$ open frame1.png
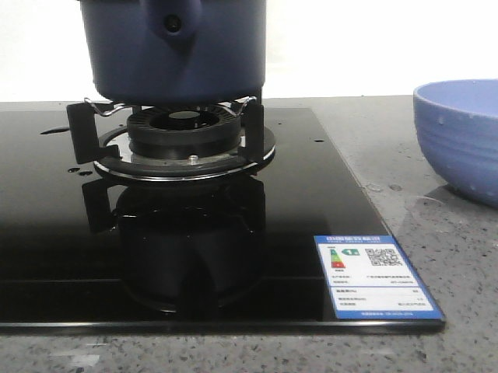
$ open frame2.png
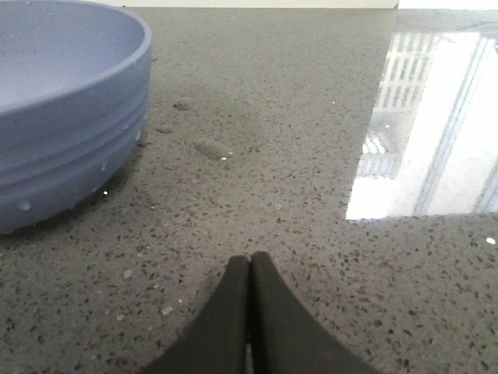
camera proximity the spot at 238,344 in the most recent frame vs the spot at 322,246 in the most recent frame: spot at 238,344 in the most recent frame
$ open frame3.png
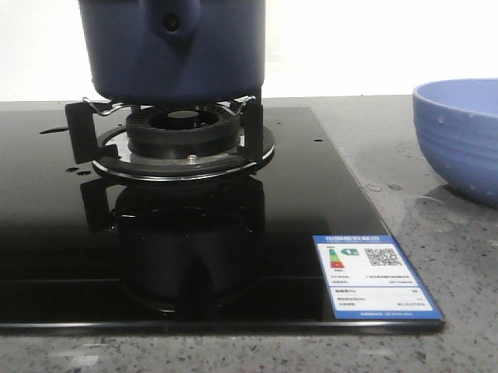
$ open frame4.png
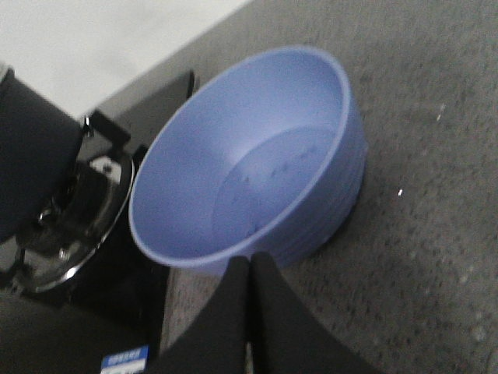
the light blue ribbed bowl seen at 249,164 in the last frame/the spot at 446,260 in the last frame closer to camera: spot at 446,260 in the last frame
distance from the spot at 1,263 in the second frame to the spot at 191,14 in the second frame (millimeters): 398
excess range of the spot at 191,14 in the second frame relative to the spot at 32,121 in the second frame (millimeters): 361
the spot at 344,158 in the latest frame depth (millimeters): 164
